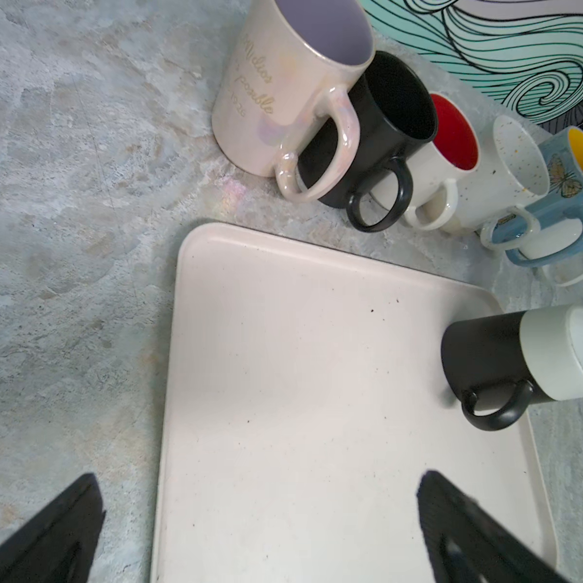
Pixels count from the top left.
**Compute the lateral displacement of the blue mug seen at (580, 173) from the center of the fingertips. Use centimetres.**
The off-center distance of the blue mug seen at (580, 173) from the gripper centerline is 32.7 centimetres right.

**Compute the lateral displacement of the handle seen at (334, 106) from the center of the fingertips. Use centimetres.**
The off-center distance of the handle seen at (334, 106) from the gripper centerline is 5.3 centimetres right.

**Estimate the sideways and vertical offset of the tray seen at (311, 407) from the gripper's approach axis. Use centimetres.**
The alignment correction needed for the tray seen at (311, 407) in gripper coordinates is 4.4 centimetres right and 9.8 centimetres down.

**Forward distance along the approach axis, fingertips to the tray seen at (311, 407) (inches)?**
For the fingertips to be even with the tray seen at (311, 407), the arm must advance 5.2 inches.

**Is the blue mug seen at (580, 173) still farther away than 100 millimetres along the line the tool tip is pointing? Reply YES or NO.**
YES

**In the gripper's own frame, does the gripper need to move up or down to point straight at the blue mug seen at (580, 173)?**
For pointing at the blue mug seen at (580, 173), the required vertical shift in gripper coordinates is up.

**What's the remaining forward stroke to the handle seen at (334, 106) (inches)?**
The along-axis distance from the fingertips to the handle seen at (334, 106) works out to 7.3 inches.

